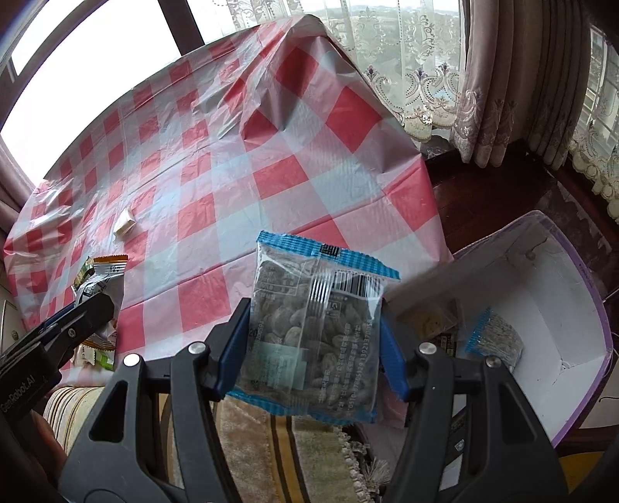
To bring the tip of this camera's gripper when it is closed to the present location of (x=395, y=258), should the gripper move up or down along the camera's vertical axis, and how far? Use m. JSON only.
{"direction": "up", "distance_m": 0.022}

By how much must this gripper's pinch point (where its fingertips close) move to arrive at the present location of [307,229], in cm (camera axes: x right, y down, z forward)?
(-0.6, -4.7, 8.8)

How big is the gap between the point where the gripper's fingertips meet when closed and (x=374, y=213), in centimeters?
11.8

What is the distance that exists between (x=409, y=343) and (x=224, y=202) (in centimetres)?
24.6

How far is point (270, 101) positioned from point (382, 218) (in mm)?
227

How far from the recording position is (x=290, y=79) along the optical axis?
258 mm

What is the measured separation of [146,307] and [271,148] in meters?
0.250

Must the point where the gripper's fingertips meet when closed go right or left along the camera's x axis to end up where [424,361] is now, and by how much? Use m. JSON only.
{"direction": "right", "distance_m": 0.038}

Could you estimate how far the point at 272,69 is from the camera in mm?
259

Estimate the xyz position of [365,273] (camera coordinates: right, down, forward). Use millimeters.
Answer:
(25, 16, 114)

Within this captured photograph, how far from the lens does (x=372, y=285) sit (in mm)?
109

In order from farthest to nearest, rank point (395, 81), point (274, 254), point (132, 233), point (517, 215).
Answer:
point (517, 215) > point (395, 81) > point (132, 233) > point (274, 254)

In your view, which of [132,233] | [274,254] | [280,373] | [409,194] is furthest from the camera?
[132,233]

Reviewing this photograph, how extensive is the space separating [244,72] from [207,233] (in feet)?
0.935

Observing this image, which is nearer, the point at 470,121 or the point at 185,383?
the point at 185,383

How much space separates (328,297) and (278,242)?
4.2 centimetres

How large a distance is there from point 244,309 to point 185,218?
21.3 cm

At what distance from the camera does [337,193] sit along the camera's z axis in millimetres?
234

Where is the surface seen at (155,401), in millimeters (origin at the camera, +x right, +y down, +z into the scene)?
(-57, 58, 57)

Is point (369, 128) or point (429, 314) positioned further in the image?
point (429, 314)

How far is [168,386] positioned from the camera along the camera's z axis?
6.0 centimetres

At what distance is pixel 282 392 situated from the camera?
8.9 centimetres

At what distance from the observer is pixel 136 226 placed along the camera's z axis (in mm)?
287

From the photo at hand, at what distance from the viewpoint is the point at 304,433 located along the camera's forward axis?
0.353 feet

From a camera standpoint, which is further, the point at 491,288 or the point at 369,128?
the point at 491,288

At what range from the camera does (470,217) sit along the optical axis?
88.5 centimetres

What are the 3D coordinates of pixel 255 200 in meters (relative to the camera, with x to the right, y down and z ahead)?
(-0.063, -0.044, 0.252)
